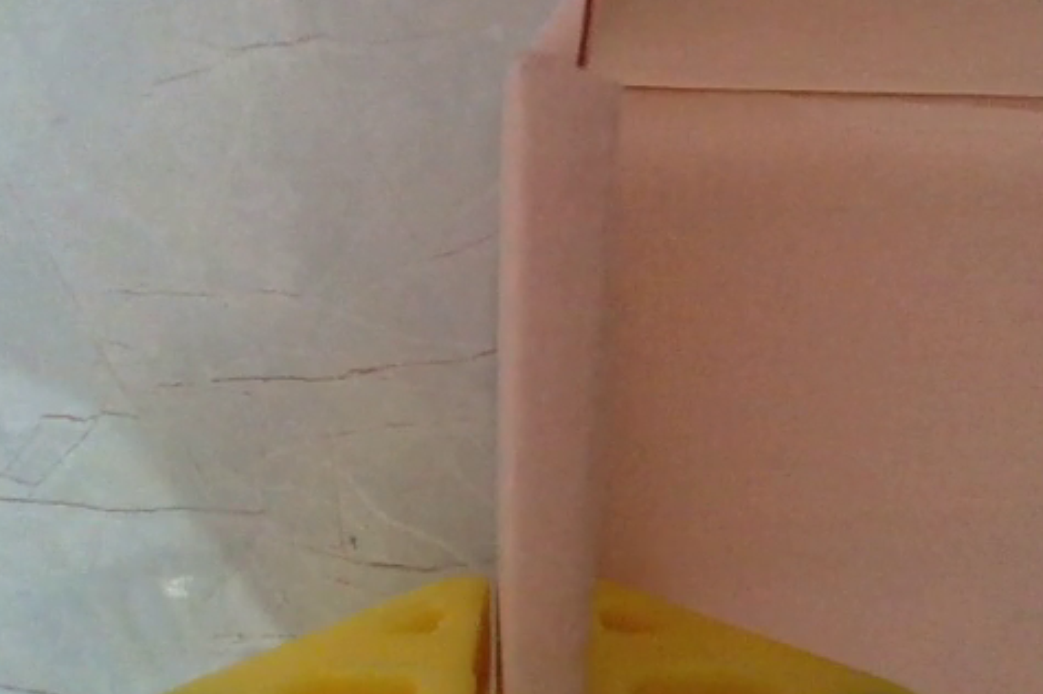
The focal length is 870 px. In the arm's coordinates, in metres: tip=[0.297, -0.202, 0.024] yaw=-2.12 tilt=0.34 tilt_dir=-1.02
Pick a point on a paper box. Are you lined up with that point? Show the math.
Paper box: at (866, 161)
Where the gripper would land: (513, 597)
Gap right in the image ~ 0.037 m
Gap up in the image ~ 0.049 m
Image right, in the arm's axes = (cos(yaw), sin(yaw)) = (cos(-2.12), sin(-2.12)) = (-0.522, -0.853)
Image up, in the arm's axes = (-sin(yaw), cos(yaw)) = (0.853, -0.522)
Move = gap right * image right + gap up * image up = 0.037 * (-0.522, -0.853) + 0.049 * (0.853, -0.522) = (0.022, -0.057) m
Goal = tip + move = (0.297, -0.202) + (0.022, -0.057) = (0.319, -0.259) m
Length of the move = sqrt(0.022**2 + (-0.057)**2) = 0.061 m
Lined up (within 0.02 m)? 0.061 >= 0.02, so no
